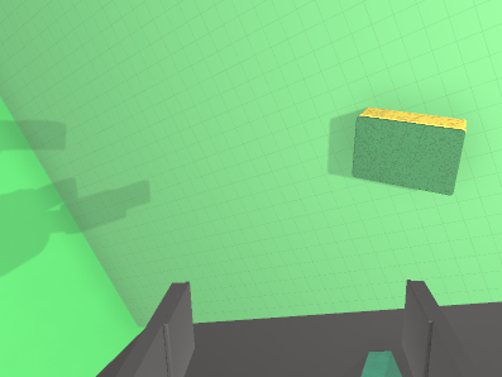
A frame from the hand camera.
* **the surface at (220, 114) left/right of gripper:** Left
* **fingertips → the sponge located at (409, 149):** 277 millimeters
